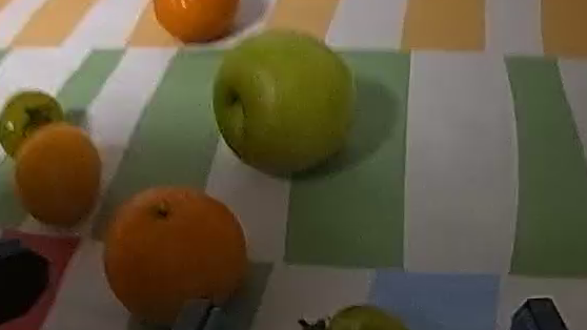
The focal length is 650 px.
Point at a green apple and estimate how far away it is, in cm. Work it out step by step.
Pixel: (280, 90)
Edges: (283, 31), (283, 174)
Size in the image = 174 − 31 = 143 px
Physical size ≈ 4.7 cm
Depth = focal length × physical size ÷ size in the image = 650 × 4.7 ÷ 143 = 21.4 cm
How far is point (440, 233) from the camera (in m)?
0.205
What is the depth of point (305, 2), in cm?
31.6
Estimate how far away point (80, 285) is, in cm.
19.4
